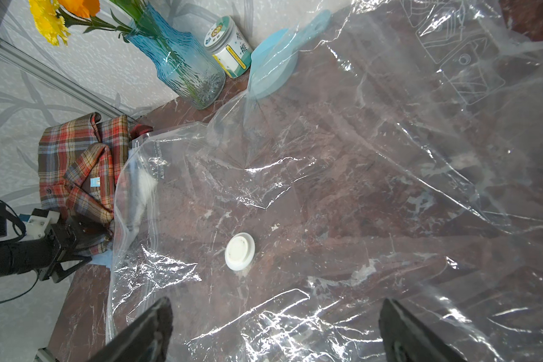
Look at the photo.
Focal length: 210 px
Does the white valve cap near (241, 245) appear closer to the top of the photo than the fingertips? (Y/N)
Y

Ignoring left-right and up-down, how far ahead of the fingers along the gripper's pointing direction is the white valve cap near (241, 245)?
19.2 centimeters

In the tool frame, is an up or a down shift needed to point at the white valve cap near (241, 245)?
down

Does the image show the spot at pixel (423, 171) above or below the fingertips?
above

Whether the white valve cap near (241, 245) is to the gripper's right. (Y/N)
N

